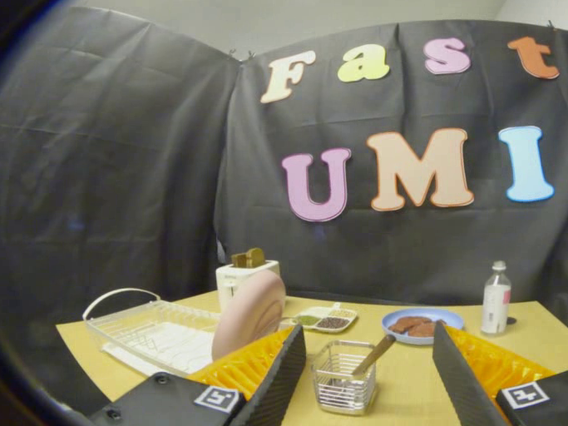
distance the surface at 473,247 and the surface at 361,51
I need it in cm.
107.2
Is it more than 65 cm from the camera to the surface at 361,51? Return a boolean.
true
What is the depth value of the surface at 276,137, in cm?
119.8
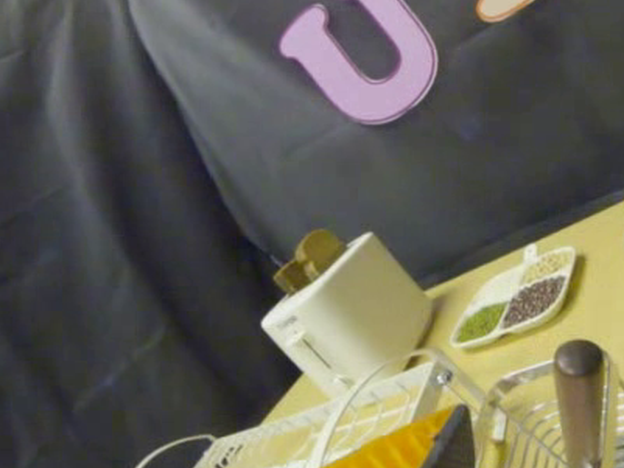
distance the surface at 185,193 and the surface at 279,31
I need it in cm.
41.1
Is it more than 30 cm from the camera to the surface at 458,294? Return a boolean.
true
What is the depth value of the surface at 240,184, in cm?
113.2
